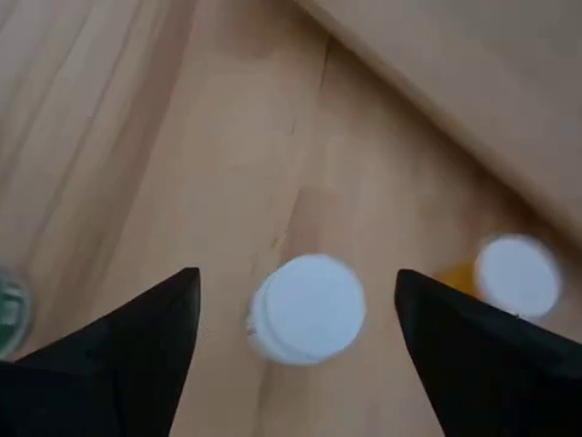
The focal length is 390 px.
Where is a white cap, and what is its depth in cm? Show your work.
Position in the image: (518, 279)
Endpoints: (477, 258), (561, 290)
Size in pixels = sqrt((561 - 477)^2 + (290 - 258)^2) = 90 px
Actual size: about 4.8 cm
Distance = focal length * actual size / size in pixels = 390 * 4.8 / 90 = 20.8 cm
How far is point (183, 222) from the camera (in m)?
0.270
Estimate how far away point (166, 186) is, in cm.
27.8
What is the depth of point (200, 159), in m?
0.288
